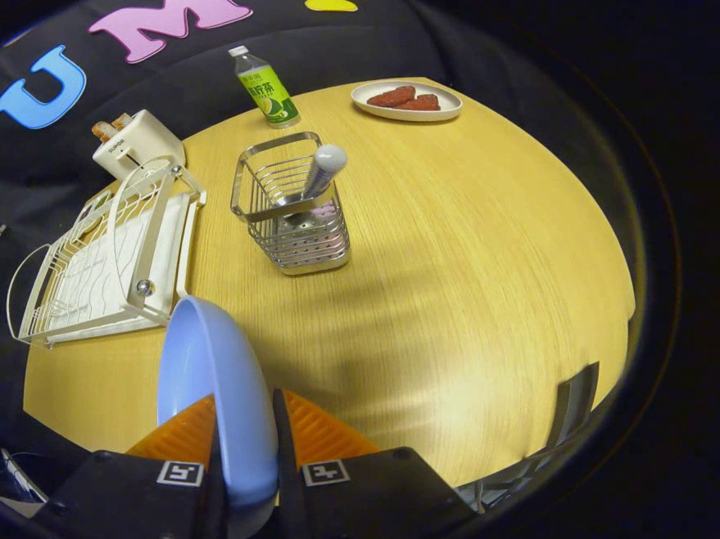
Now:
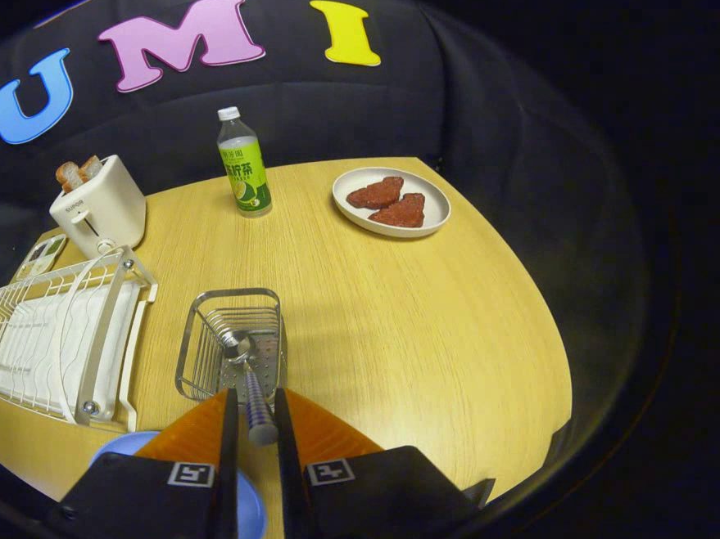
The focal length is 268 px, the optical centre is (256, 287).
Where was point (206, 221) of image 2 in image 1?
[242, 140]
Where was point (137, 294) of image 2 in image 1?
[187, 202]
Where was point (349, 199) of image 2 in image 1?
[369, 101]
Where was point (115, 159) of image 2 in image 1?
[144, 112]
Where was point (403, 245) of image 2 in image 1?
[429, 127]
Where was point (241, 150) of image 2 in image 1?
[258, 74]
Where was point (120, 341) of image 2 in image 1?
[173, 245]
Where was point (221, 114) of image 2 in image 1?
[232, 52]
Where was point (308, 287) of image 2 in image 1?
[350, 164]
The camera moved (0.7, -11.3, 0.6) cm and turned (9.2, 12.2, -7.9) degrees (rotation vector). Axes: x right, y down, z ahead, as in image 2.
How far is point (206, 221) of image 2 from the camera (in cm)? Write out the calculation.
Match in image 1: (242, 140)
Lens distortion: too large to triangulate
Estimated depth ≈ 46.1 cm
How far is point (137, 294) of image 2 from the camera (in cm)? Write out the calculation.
Match in image 1: (187, 202)
Lens distortion: too large to triangulate
Estimated depth ≈ 34.9 cm
